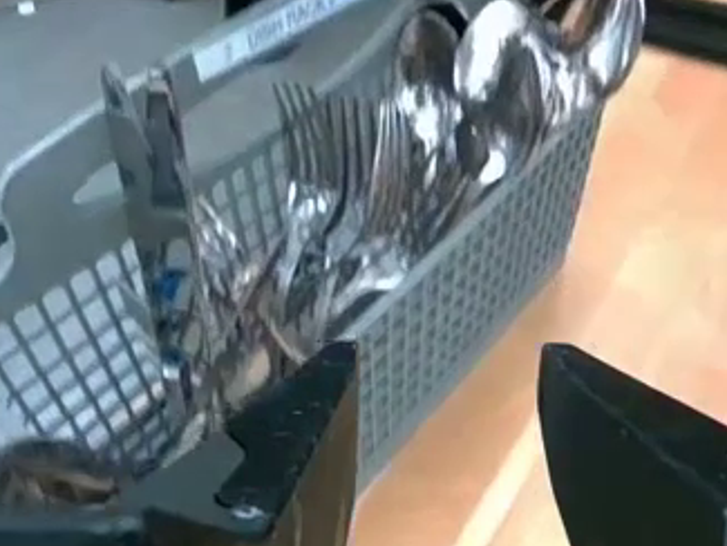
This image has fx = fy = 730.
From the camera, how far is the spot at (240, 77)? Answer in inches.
approx. 11.2 in
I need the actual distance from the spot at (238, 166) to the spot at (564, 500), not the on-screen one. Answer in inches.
approx. 9.4 in
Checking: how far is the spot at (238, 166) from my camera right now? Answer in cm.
approx. 30.6 cm
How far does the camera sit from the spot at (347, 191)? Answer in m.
approx. 0.336 m
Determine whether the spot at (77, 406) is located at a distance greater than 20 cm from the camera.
yep
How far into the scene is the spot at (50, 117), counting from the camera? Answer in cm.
approx. 209.8 cm
